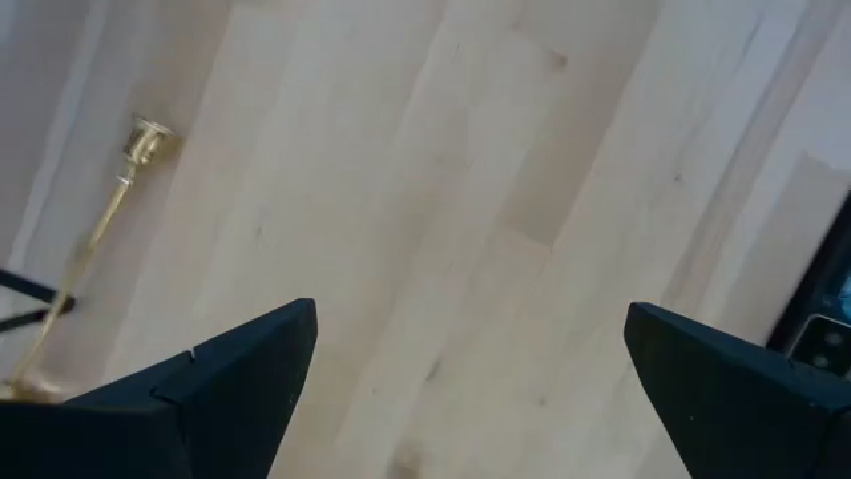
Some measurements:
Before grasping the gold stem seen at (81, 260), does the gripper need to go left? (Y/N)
Y
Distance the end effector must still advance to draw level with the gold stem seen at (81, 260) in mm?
about 197 millimeters
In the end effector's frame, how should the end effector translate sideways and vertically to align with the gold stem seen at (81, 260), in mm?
271 millimeters to the left; 65 millimeters down
